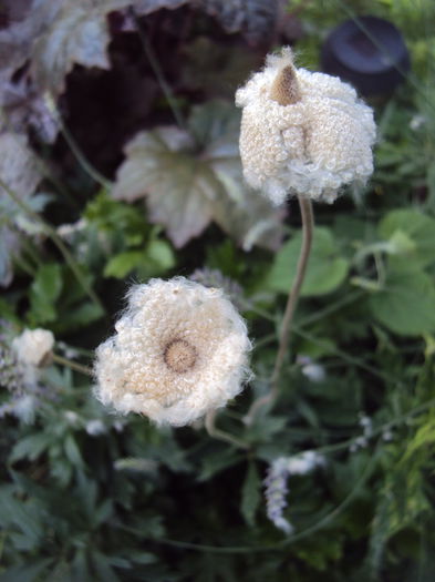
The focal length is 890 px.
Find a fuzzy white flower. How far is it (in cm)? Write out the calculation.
Location: (302, 132)
Opposite edges: (251, 78), (350, 182)
Span in pixels = sqrt((350 - 251)^2 + (182 - 78)^2) = 144 px
Actual span ≈ 3.0 cm
Distance = focal length * actual span / span in pixels = 890 * 3.0 / 144 = 18.5 cm
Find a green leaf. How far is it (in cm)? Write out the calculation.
Location: (198, 179)
Opposite edges: (134, 139), (280, 234)
Span in pixels = sqrt((280 - 134)^2 + (234 - 139)^2) = 174 px
Actual span ≈ 5.9 cm
Distance = focal length * actual span / span in pixels = 890 * 5.9 / 174 = 30.2 cm
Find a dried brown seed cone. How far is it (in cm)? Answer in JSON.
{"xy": [286, 87], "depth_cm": 18.0}
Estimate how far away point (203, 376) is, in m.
0.179
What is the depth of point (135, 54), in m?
0.347
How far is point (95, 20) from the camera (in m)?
0.293
